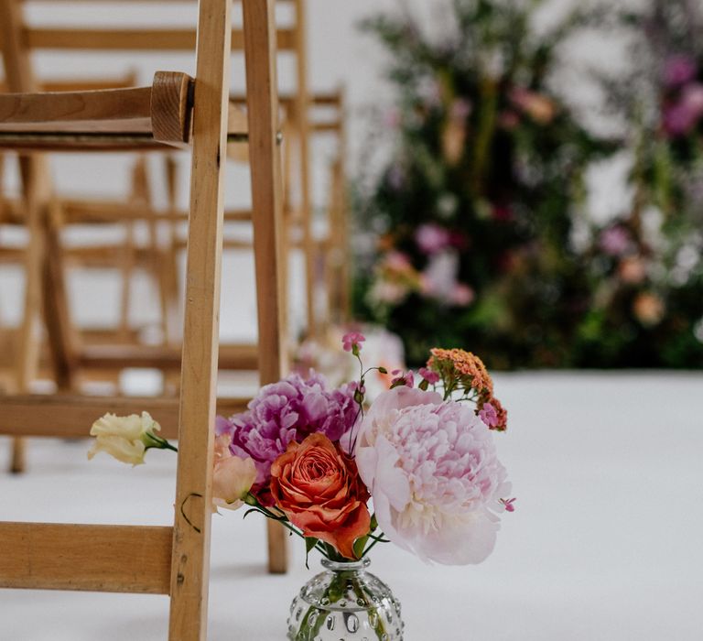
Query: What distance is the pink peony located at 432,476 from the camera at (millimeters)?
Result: Approximately 857 mm.
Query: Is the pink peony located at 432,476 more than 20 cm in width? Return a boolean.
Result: false
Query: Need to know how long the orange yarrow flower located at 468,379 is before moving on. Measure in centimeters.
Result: 8.3 cm.
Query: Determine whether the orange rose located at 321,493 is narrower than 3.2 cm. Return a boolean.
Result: false
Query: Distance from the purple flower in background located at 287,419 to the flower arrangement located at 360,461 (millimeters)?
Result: About 75 mm apart.
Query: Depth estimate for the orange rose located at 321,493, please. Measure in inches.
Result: Roughly 35.0 in.
